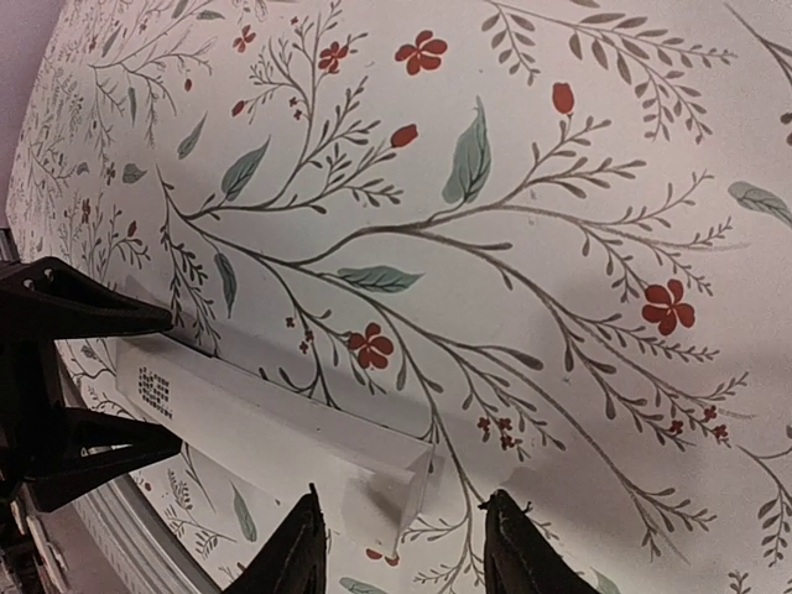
Aligning the fingers with the thin white floral cloth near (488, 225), as seen in the wrist camera, takes a vertical move of 5.6 centimeters up.
The off-center distance of the thin white floral cloth from the gripper centerline is 2.4 centimeters to the right.
